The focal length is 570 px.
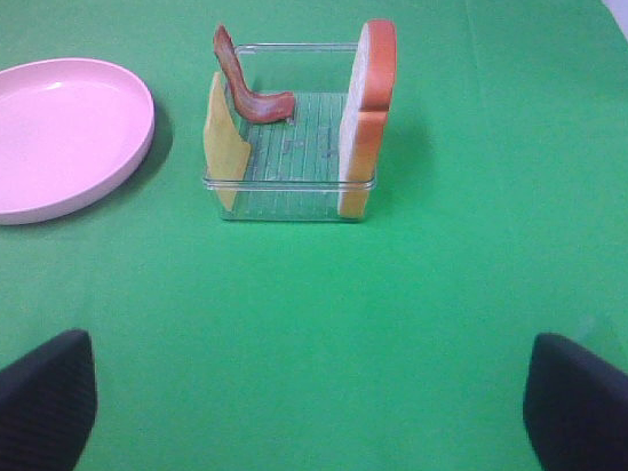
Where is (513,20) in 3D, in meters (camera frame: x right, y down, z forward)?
(0.218, -0.237, 0.629)

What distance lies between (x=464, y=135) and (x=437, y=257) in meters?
0.143

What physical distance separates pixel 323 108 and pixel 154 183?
0.174m

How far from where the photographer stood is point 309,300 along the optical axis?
0.414 metres

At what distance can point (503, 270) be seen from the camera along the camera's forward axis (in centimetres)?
42.2

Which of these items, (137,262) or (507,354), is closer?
(507,354)

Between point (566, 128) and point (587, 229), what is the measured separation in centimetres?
11.8

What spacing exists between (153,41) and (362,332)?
430mm

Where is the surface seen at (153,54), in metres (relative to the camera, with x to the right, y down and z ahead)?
(-0.175, -0.198, 0.623)

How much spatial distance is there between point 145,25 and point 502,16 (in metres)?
0.404

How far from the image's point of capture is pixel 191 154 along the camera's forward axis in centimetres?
51.8

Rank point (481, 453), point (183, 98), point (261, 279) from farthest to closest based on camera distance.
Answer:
point (183, 98) → point (261, 279) → point (481, 453)

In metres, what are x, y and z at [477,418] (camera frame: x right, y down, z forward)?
(0.100, 0.112, 0.354)

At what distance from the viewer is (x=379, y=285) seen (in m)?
0.419

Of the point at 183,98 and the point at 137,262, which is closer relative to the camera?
the point at 137,262

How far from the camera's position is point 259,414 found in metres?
0.363

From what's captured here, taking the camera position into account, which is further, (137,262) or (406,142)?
(406,142)

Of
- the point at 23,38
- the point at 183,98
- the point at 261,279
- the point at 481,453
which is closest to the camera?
the point at 481,453

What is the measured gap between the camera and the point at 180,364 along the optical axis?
0.388 metres

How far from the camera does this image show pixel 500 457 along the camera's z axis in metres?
0.339

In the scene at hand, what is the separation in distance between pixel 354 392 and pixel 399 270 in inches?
4.01

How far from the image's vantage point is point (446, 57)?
23.33 inches

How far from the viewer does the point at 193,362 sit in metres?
0.388
